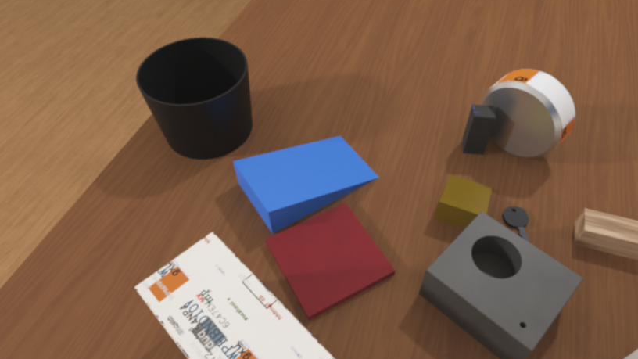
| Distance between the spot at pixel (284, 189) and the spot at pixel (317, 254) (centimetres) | 6.7 |
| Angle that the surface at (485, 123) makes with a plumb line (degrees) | 0 |
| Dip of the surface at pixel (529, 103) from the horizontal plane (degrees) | 90 |
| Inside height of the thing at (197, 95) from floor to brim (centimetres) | 7.7 |
